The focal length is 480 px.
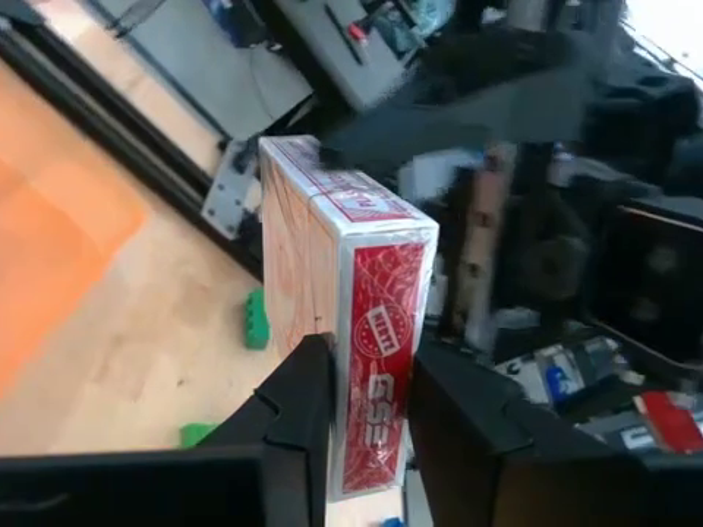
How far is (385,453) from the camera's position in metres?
0.104

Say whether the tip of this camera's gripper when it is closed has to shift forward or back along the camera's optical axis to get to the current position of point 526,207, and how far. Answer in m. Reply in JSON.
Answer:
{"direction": "forward", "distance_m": 0.060}

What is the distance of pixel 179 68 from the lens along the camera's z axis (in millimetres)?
2258

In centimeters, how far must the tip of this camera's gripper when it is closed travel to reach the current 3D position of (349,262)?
3.4

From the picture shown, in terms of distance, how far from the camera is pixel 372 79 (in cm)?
96.8

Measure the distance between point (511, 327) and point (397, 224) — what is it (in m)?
0.121

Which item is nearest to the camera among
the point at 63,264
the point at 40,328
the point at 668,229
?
the point at 668,229

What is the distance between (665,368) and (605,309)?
0.025 meters

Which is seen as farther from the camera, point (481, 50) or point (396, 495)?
point (396, 495)

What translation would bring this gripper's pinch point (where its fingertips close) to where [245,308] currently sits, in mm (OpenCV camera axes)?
(-131, 33, 453)

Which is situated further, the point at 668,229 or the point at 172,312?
the point at 172,312

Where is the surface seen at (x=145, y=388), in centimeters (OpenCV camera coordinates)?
(-18.1, 11.0, 40.3)

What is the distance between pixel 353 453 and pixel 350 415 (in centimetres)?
1.1

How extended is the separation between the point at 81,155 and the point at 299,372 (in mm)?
461

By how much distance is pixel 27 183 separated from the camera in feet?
1.287

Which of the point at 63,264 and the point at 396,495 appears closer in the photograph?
the point at 63,264

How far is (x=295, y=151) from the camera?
0.136 meters

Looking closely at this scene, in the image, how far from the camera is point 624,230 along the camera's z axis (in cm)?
16.1

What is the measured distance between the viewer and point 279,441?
0.060 metres

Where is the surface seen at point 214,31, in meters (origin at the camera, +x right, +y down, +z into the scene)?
(-0.797, -1.347, 2.709)

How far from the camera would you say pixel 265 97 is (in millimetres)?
2883

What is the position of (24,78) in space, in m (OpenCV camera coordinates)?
(-0.310, -0.176, 0.429)

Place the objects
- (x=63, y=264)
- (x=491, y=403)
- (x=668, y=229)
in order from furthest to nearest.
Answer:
(x=63, y=264)
(x=668, y=229)
(x=491, y=403)

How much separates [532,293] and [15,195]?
40.7 cm

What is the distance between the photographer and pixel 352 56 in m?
0.925

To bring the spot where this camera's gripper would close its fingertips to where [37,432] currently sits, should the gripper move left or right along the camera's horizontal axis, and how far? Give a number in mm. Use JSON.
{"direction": "left", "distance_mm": 223}

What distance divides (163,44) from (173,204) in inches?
81.93
